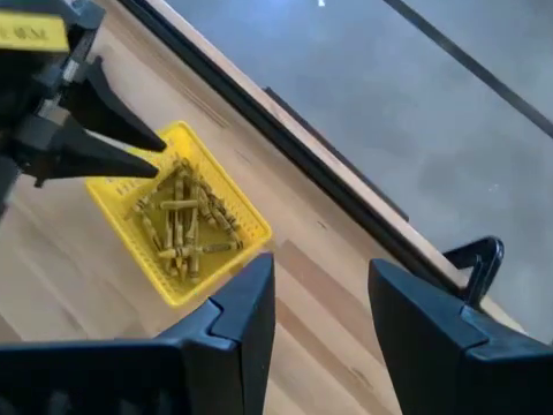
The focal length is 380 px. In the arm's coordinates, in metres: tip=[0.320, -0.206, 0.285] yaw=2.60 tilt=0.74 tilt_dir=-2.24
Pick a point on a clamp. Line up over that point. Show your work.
Clamp: pixel (479, 259)
Spot straight below the gripper: (274, 329)
Offset right in the picture ~ 0.226 m
Offset up in the picture ~ 0.075 m
Picture right, in the arm's axes = (cos(yaw), sin(yaw)) = (cos(2.60), sin(2.60)) = (-0.857, 0.516)
Picture up, in the arm's axes = (-sin(yaw), cos(yaw)) = (-0.516, -0.857)
Move = offset right * picture right + offset up * picture up = 0.226 * (-0.857, 0.516) + 0.075 * (-0.516, -0.857) = (-0.232, 0.052) m
New position = tip + move = (0.320, -0.206) + (-0.232, 0.052) = (0.088, -0.154) m
Length of the move = sqrt((-0.232)**2 + 0.052**2) = 0.238 m
Already lined up (within 0.02 m)? 0.238 >= 0.02, so no
